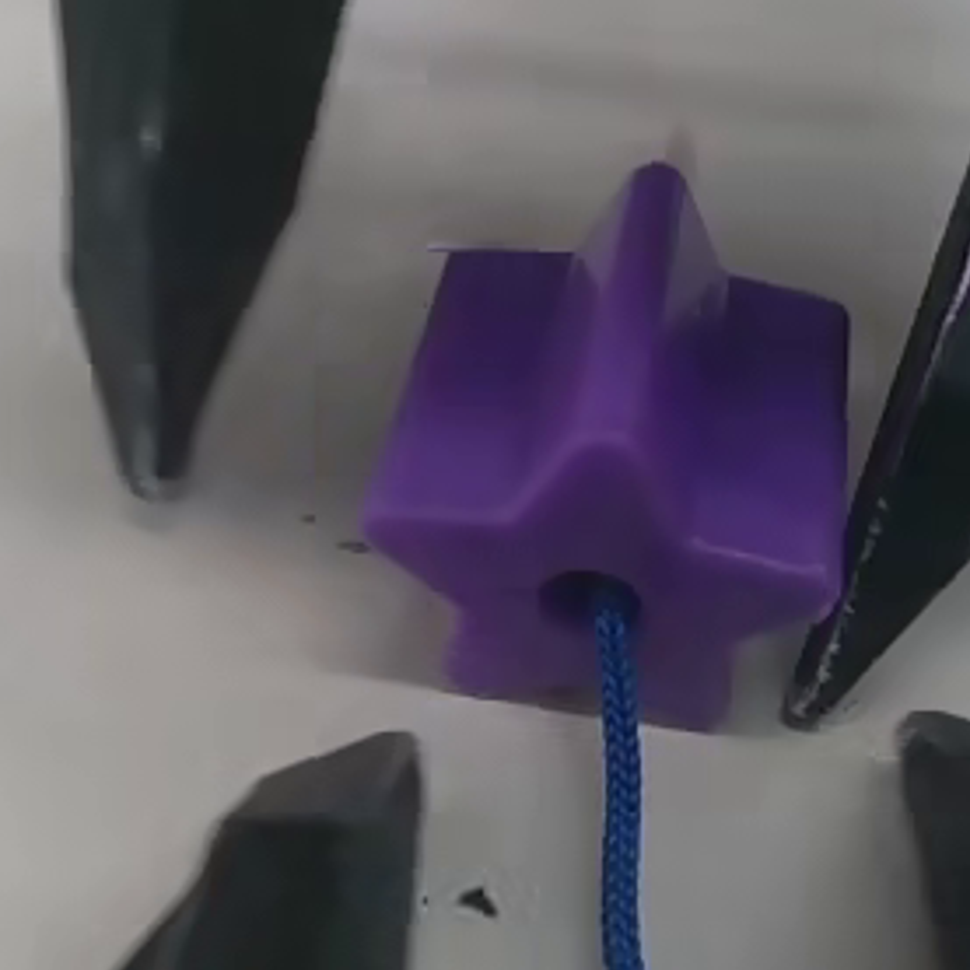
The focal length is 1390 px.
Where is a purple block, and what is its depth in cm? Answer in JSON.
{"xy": [621, 407], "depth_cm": 8.6}
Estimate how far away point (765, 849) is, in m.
0.103
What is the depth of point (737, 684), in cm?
11.0
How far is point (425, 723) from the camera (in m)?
0.108
